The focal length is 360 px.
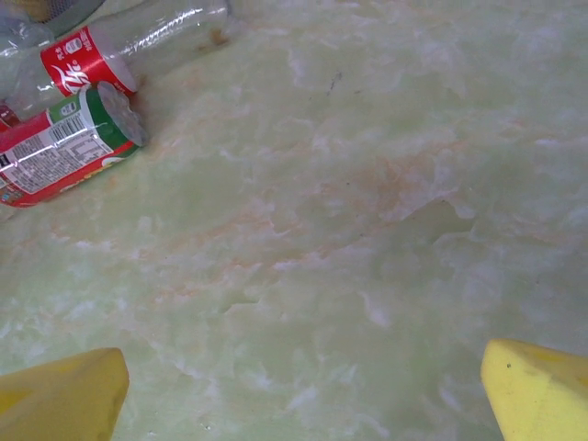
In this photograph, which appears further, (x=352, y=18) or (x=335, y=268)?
(x=352, y=18)

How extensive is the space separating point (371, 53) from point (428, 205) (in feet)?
0.468

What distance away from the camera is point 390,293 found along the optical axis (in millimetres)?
240

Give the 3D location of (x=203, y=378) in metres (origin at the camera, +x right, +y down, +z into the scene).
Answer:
(-0.065, 0.110, 0.248)

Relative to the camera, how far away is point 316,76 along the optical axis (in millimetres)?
306

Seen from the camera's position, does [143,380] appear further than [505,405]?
Yes

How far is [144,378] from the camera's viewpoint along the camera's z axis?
256 millimetres

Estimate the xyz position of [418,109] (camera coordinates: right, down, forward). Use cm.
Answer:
(9.5, -8.7, 27.7)

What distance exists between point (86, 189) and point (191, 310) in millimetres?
155

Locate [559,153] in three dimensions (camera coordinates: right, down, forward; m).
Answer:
(0.182, -0.047, 0.245)

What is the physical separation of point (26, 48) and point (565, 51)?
0.518m

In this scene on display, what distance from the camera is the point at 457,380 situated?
21.7 centimetres

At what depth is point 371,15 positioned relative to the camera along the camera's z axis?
314 millimetres

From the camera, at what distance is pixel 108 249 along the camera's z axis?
29.5cm

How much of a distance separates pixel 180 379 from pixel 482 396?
198mm

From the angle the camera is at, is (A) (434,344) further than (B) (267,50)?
No

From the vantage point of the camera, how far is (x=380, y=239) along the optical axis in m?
0.253

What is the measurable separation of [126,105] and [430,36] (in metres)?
0.262

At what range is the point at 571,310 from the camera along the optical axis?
0.216 metres

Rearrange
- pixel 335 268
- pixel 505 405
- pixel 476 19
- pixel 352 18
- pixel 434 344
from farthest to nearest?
pixel 352 18, pixel 476 19, pixel 335 268, pixel 434 344, pixel 505 405

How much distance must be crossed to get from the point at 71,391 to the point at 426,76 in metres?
0.299

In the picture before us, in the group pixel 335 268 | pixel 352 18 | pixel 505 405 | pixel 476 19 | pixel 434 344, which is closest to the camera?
pixel 505 405

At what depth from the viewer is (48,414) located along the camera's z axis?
2.80 inches
